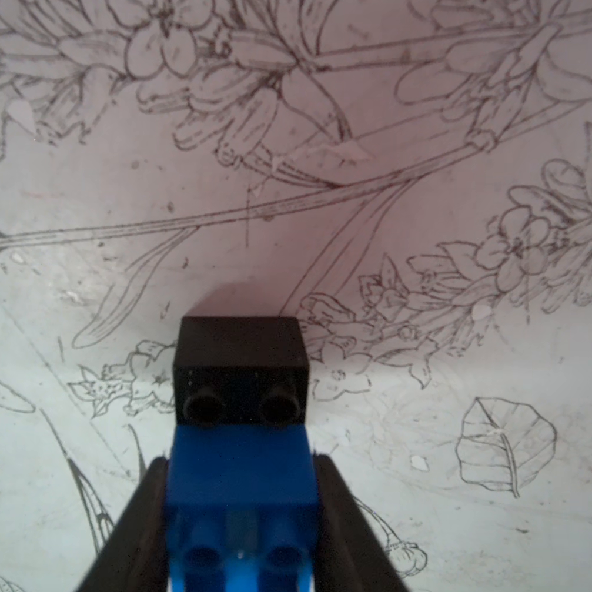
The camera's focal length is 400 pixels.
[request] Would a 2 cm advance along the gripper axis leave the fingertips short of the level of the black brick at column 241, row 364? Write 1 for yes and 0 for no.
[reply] 0
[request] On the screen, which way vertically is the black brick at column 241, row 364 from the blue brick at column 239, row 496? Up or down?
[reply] up
